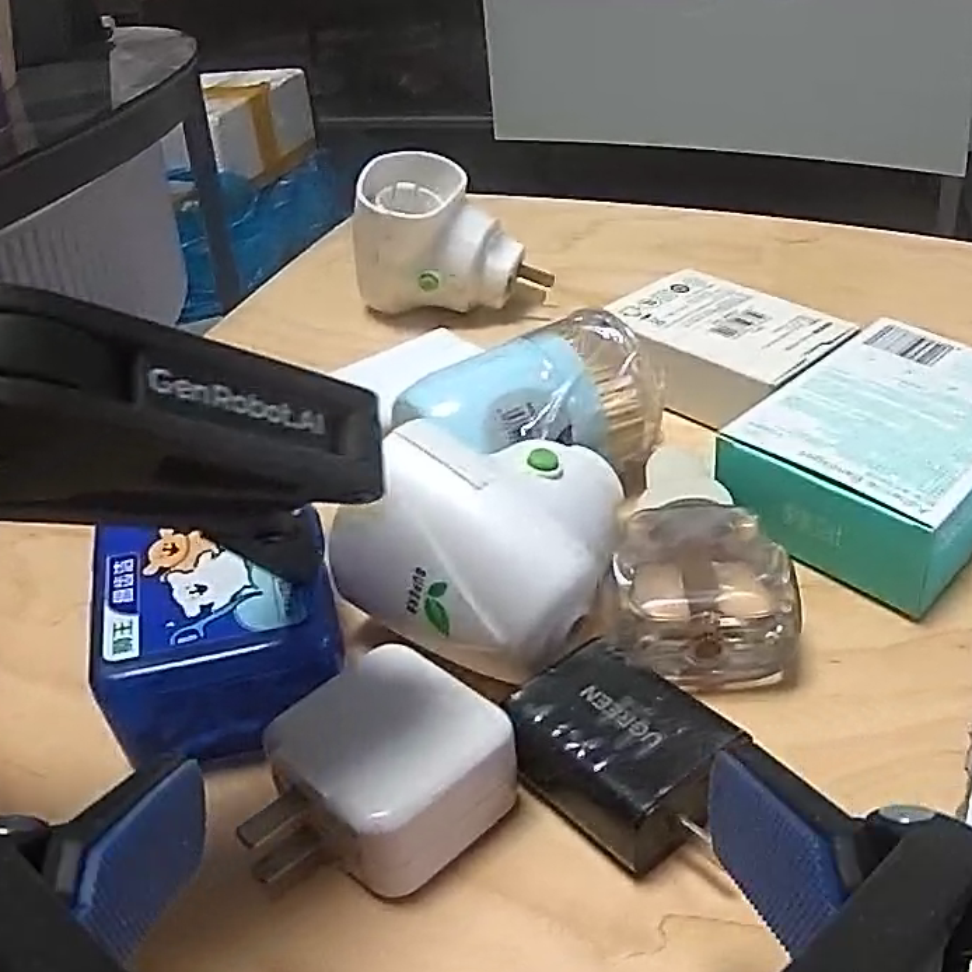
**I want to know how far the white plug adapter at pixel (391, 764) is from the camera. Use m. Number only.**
0.185

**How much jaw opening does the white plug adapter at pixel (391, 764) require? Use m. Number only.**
0.055

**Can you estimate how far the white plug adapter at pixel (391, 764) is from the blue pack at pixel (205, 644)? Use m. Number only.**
0.049

